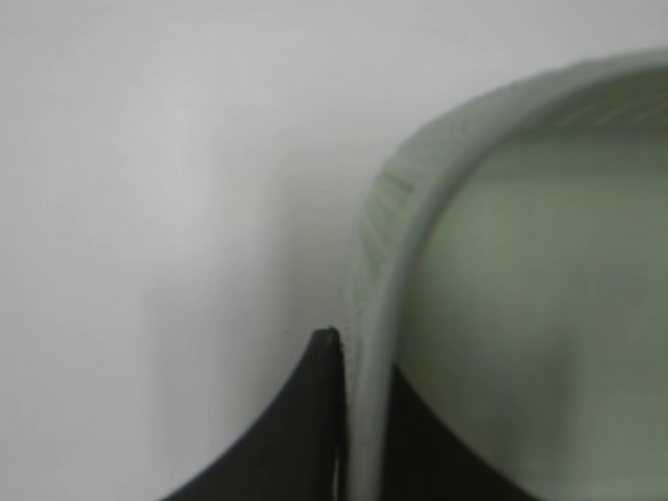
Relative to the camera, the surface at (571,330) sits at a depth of 16.9 centimeters.
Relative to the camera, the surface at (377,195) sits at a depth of 18.4 centimeters.
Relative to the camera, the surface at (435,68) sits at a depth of 18.3 centimeters.
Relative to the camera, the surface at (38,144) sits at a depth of 17.5 centimeters.
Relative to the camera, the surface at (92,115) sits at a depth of 17.6 centimeters.
